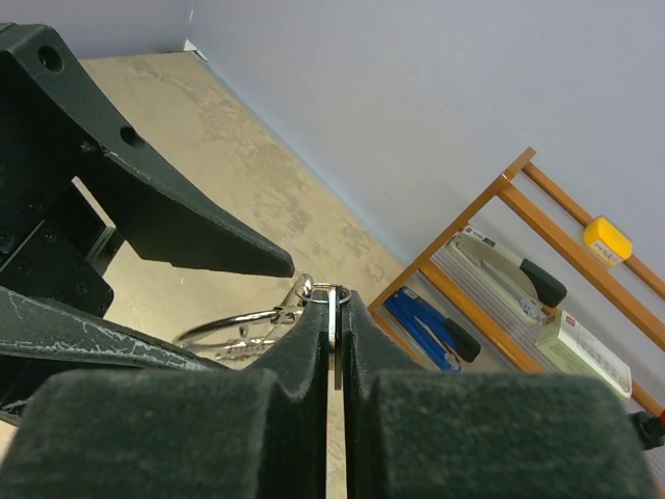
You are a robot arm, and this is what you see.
Pixel [439, 20] has a depth from the camera of 55.9 cm.
The distance separating pixel [394, 206] and pixel [439, 20] is roughly 29.0 cm.
The distance from the camera to pixel [84, 171] is 14.8 cm.
In camera coordinates, pixel [394, 206] has a depth of 71.6 cm.
The estimated depth of pixel [71, 164] from the camera is 14.9 cm.
The real-world distance between pixel [71, 164] and pixel [84, 171] is approximately 0.7 cm.
From the camera's viewpoint, the farther of pixel [49, 286] and pixel [546, 448] is pixel [49, 286].
The Euclidean distance from pixel [546, 448] to pixel [222, 34] measures 90.6 cm.
